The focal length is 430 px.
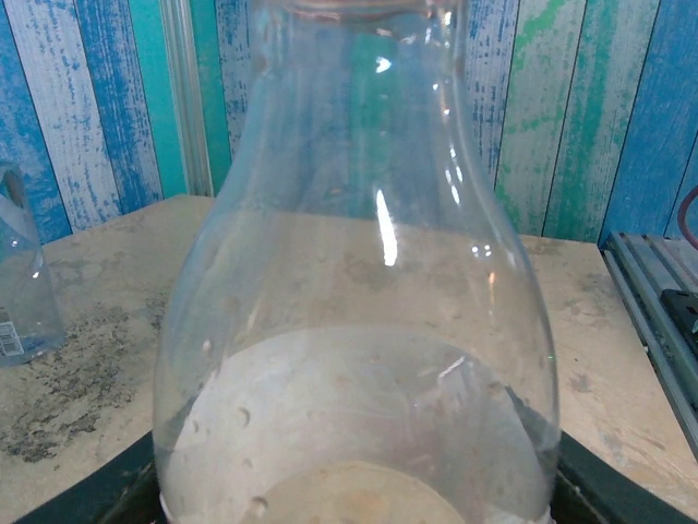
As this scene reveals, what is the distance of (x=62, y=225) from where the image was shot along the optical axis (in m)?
0.61

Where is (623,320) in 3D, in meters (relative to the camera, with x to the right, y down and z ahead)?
(0.264, 0.056, 0.409)

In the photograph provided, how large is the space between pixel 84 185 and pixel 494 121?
24.32 inches

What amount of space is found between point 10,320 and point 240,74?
571 millimetres

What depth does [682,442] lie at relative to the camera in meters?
0.27

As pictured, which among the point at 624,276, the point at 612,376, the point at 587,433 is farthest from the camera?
the point at 624,276

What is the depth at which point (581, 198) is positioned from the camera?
2.062ft

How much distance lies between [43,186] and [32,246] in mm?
309

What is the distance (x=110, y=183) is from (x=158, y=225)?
11.8 cm

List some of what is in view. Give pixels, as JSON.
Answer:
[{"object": "clear bottle", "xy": [359, 328]}]

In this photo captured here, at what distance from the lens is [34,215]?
0.57 metres

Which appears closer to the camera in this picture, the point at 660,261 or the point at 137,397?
the point at 137,397

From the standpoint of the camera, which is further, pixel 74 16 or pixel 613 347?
pixel 74 16

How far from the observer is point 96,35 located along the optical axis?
61.8 centimetres

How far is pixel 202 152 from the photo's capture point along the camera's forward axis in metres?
0.81

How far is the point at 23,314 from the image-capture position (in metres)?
0.33

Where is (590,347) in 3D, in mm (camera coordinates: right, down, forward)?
(208, 74, 368)

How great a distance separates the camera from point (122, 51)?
2.172 ft
